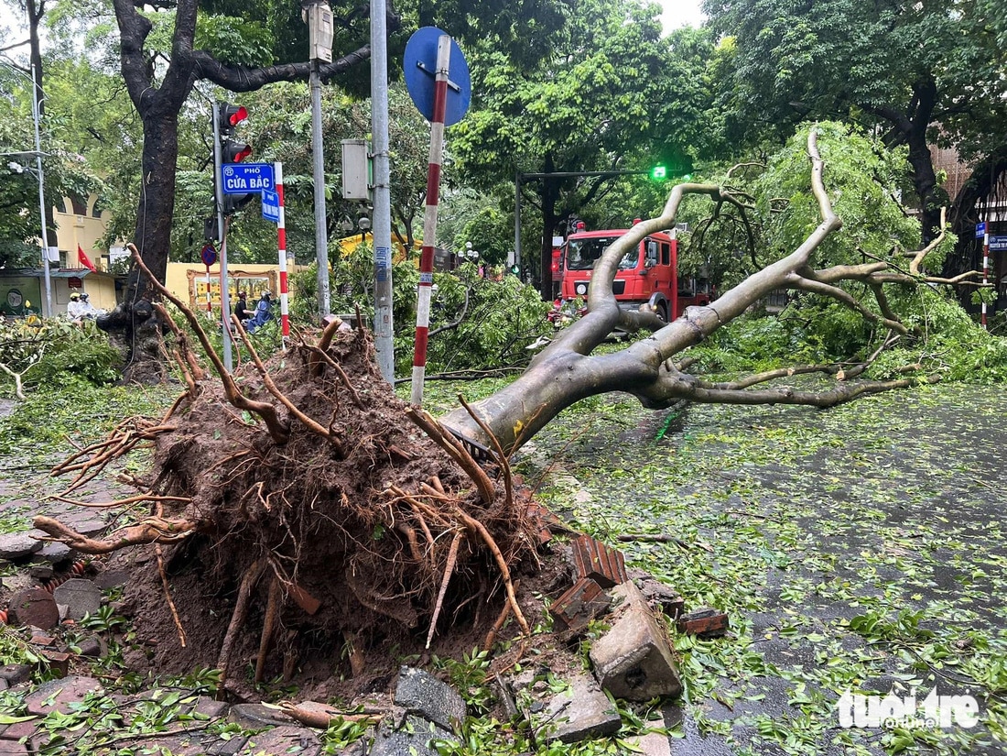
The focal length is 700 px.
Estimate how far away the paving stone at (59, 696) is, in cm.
246.1
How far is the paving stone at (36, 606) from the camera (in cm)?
294.5
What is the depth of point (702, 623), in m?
2.770
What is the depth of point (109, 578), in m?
3.361
